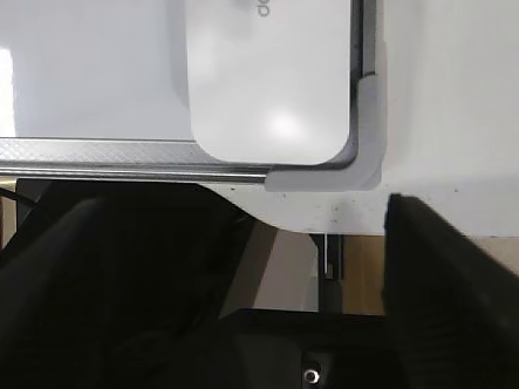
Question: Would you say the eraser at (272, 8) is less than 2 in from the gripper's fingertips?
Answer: No

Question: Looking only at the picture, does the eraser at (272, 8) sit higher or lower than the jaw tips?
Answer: Higher

